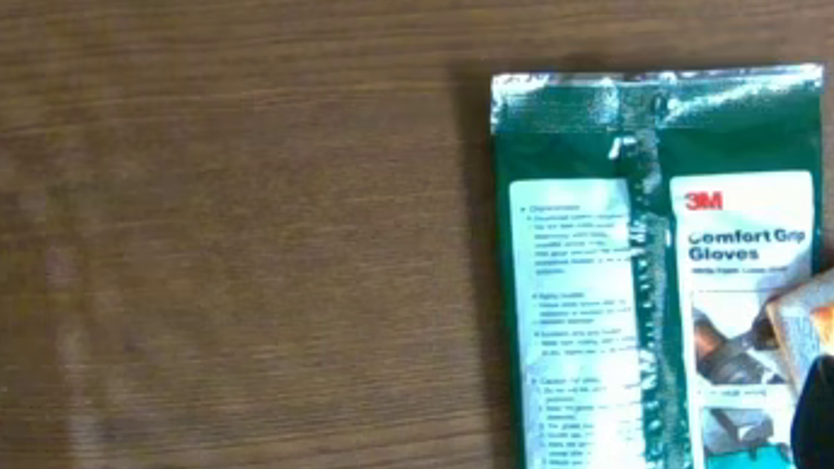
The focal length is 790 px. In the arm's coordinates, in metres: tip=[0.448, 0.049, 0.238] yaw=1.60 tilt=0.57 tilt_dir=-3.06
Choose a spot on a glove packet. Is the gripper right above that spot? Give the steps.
Glove packet: pixel (658, 315)
Spot straight below the gripper: (374, 285)
Offset right in the picture: about 0.118 m
Offset up in the picture: about -0.010 m
Picture right, in the arm's axes = (cos(yaw), sin(yaw)) = (cos(1.60), sin(1.60)) = (-0.029, 1.000)
Picture up, in the arm's axes = (-sin(yaw), cos(yaw)) = (-1.000, -0.029)
Move = offset right * picture right + offset up * picture up = 0.118 * (-0.029, 1.000) + (-0.010) * (-1.000, -0.029) = (0.007, 0.118) m
Goal = tip + move = (0.448, 0.049) + (0.007, 0.118) = (0.455, 0.167) m
Distance to move = sqrt(0.007^2 + 0.118^2) = 0.118 m
Lined up (within 0.02 m)? 0.118 >= 0.02, so no
